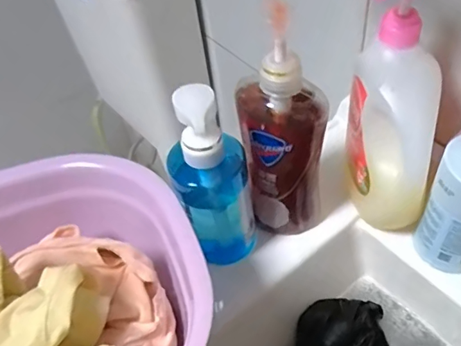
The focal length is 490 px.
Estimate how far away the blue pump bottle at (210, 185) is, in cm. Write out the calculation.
Edge pixels: (181, 86), (239, 261)
Physical size ≈ 16.8 cm
Size in pixels = √((239 − 181)² + (261 − 86)²) = 184 px
Depth = focal length × physical size / size in pixels = 490 × 16.8 / 184 = 44.7 cm
